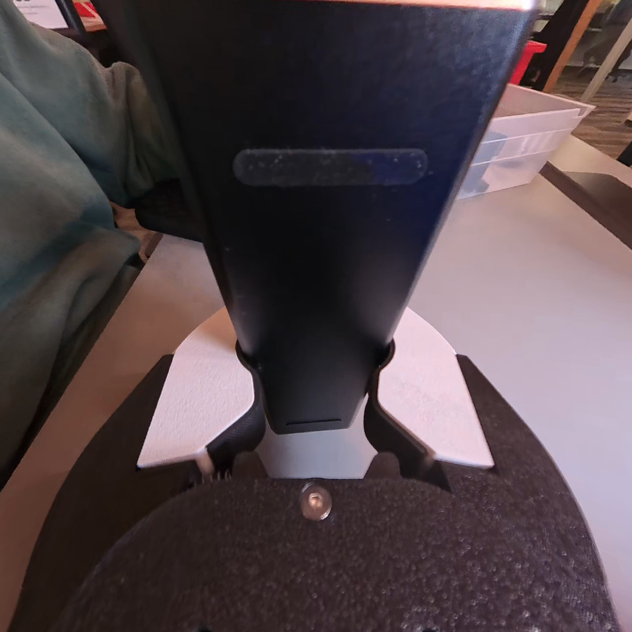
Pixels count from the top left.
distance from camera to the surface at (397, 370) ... 84 mm
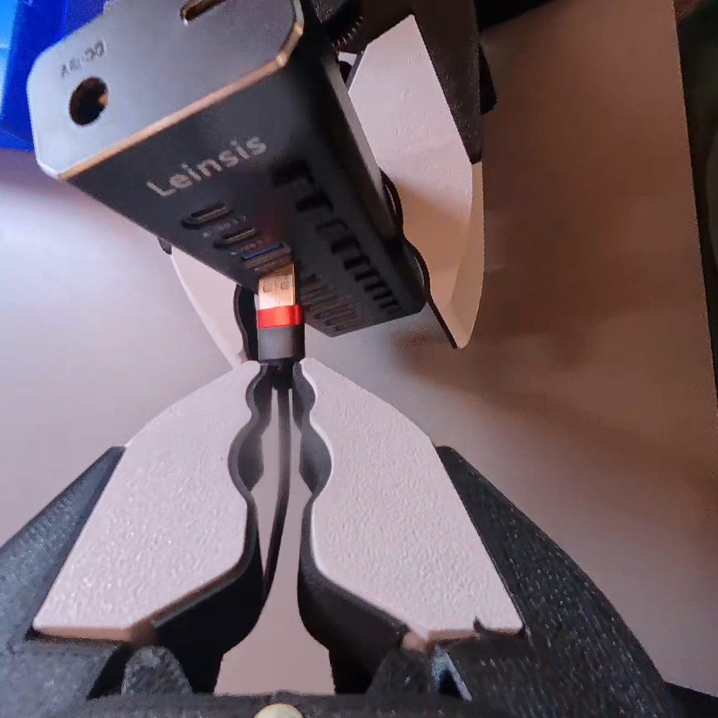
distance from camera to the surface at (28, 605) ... 57 mm
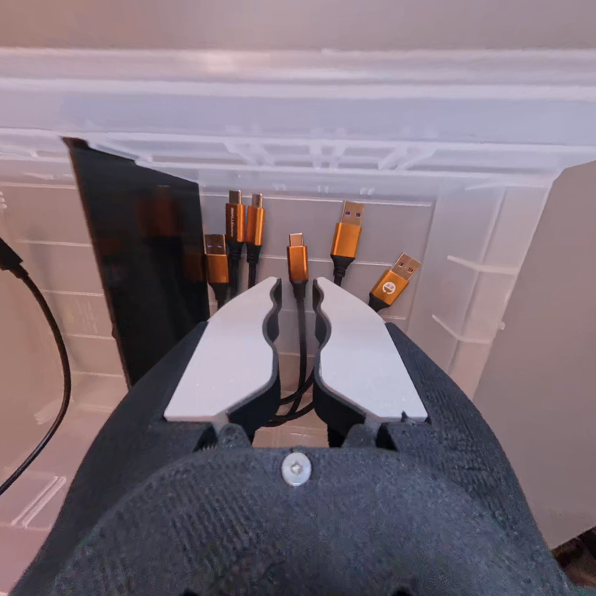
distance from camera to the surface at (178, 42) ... 123 mm
